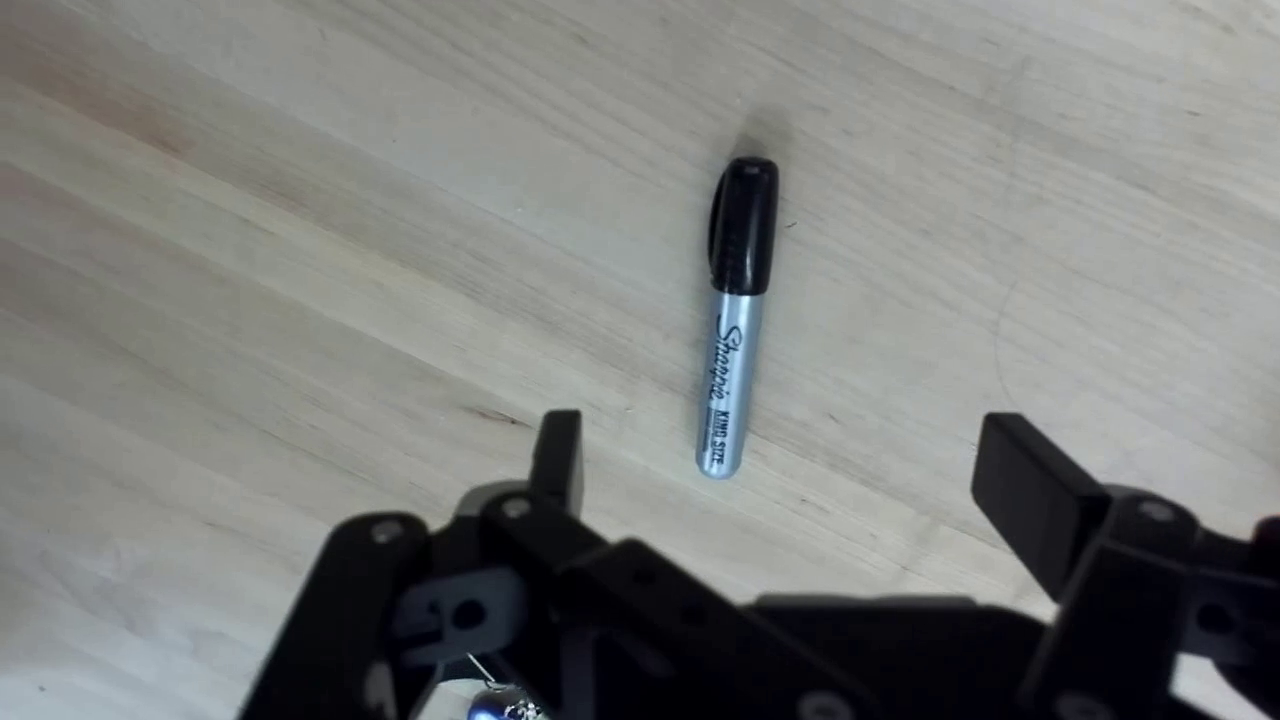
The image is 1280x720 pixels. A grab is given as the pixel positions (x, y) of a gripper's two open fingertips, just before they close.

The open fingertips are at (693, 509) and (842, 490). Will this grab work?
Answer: No

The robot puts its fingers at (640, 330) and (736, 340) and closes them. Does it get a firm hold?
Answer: No

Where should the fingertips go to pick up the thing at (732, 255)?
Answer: [[685, 319], [783, 327]]

